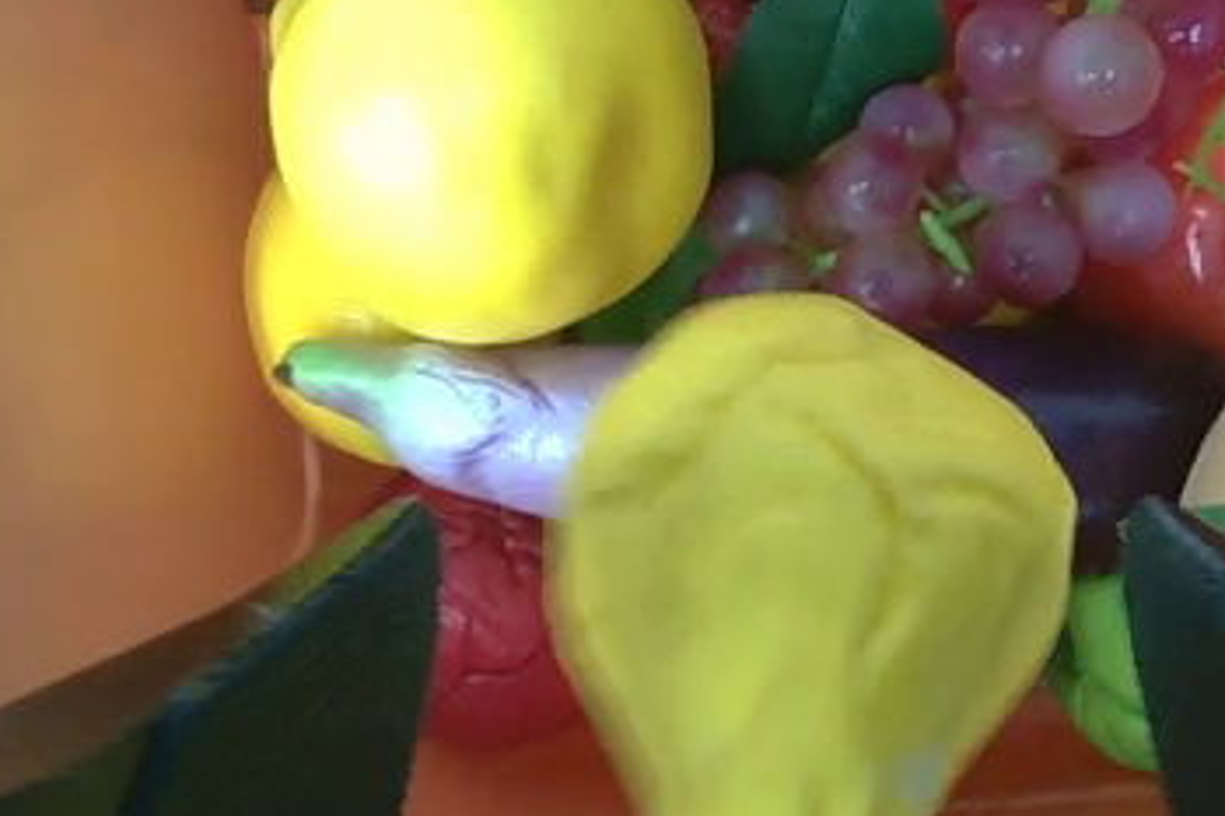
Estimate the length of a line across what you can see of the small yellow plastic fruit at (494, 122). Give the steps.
Real size: about 6.8 cm
Edge pixels: (274, 122), (708, 122)
Apparent size = 708 - 274 = 434 px
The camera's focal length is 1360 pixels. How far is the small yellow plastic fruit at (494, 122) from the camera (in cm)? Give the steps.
Distance = focal length * real size / apparent size = 1360 * 6.8 / 434 = 21.3 cm
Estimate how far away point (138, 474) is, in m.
0.237
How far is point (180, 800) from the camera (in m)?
0.085
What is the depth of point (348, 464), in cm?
29.2
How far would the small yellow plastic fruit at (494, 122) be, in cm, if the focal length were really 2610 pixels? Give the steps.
Distance = focal length * real size / apparent size = 2610 * 6.8 / 434 = 40.9 cm
